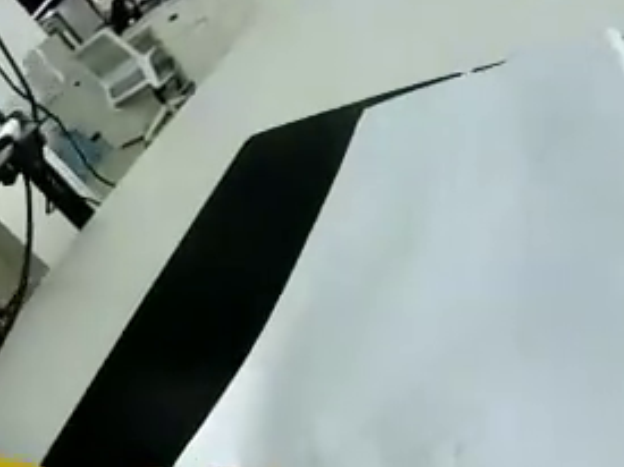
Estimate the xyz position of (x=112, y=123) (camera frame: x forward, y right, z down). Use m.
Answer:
(3.177, -1.399, -0.820)

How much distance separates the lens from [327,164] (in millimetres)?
294

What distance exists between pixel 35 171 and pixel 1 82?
12.525 ft

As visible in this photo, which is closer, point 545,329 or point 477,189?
point 545,329

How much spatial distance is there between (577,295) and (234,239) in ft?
0.649

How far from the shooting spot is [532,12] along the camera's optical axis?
1.006 ft

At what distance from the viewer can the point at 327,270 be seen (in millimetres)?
219

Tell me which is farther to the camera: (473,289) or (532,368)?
(473,289)

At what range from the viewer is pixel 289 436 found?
0.521 feet

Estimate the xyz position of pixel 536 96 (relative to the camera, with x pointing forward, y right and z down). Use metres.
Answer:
(0.224, 0.121, -0.071)

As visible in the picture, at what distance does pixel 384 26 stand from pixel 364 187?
0.253 meters

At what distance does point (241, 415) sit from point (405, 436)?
7.0 centimetres

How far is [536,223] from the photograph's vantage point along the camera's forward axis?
0.561ft

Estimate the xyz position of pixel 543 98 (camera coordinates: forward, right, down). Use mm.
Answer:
(221, 123, -69)

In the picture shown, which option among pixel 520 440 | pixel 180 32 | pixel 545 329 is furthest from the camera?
pixel 180 32

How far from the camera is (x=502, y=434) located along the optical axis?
0.121 meters

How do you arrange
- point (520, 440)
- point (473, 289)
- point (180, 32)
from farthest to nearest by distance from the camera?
point (180, 32)
point (473, 289)
point (520, 440)

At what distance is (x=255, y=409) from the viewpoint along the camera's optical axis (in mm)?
176

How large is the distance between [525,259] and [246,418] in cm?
12.1

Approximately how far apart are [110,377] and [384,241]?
0.541 ft

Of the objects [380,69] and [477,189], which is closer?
[477,189]

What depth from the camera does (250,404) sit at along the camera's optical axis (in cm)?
18.0

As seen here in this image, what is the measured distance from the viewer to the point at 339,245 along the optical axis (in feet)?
0.748
